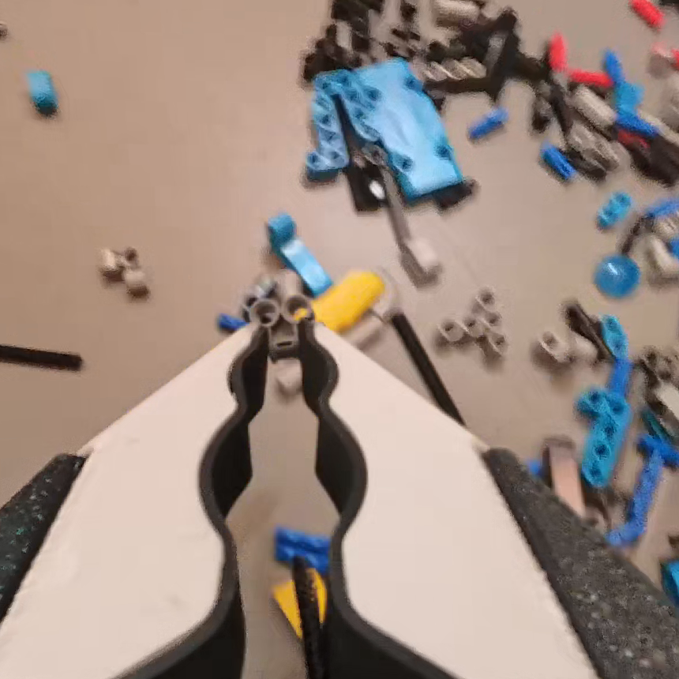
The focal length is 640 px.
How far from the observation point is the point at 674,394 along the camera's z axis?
22.1 cm

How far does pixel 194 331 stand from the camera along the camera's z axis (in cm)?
22.4

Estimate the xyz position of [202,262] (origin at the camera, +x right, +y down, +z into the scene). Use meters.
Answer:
(-0.052, -0.026, 0.233)

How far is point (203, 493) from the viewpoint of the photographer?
8.5 centimetres

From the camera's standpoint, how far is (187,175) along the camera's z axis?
0.245m

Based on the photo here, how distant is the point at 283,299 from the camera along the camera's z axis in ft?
0.739

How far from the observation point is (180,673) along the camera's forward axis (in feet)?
0.209

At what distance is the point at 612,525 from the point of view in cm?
21.4

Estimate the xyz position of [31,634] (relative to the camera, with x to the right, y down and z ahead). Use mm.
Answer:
(-34, 32, 64)

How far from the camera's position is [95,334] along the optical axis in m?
0.219

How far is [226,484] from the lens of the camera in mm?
99
